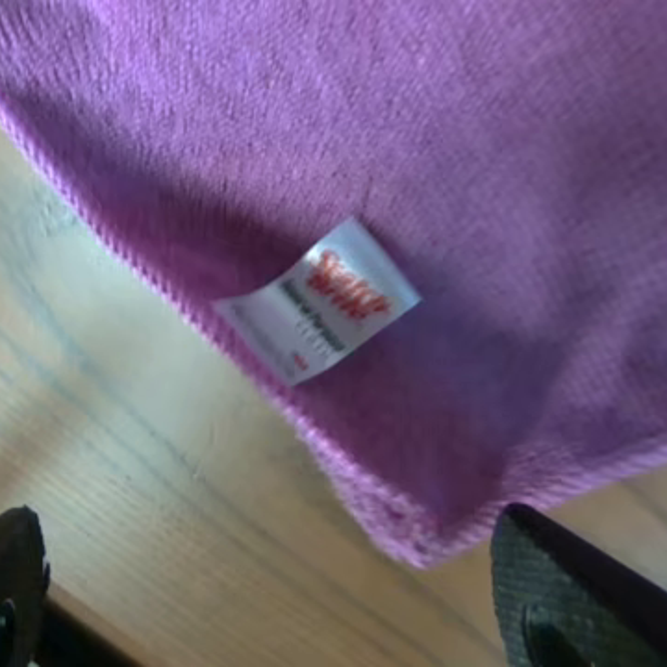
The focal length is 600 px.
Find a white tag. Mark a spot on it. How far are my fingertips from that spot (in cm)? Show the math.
Where the fingertips would meet: at (258, 551), depth ≈ 9.5 cm
White tag: at (308, 317), depth ≈ 11.6 cm
Forward = object depth − fingertip depth = 11.6 − 9.5 = 2.1 cm
Right of the fingertips ≈ 1.0 cm
Down from the fingertips ≈ -3.7 cm
Total distance = √(forward² + right² + down²) = √(2.1² + 1.0² + (-3.7)²) = 4.4 cm
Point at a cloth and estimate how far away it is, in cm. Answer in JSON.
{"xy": [584, 154], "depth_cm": 9.6}
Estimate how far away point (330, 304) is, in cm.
11.6
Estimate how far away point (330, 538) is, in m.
0.17
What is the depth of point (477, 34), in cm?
9.2
